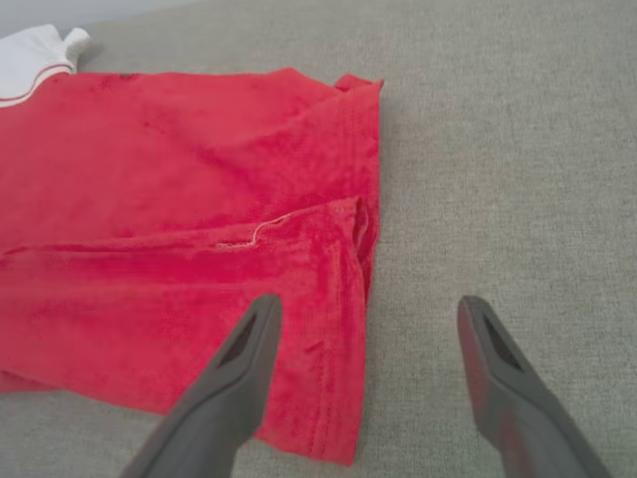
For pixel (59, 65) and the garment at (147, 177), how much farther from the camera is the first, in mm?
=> 85 mm
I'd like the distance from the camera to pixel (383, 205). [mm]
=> 232 mm
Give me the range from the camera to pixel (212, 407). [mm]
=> 76 mm
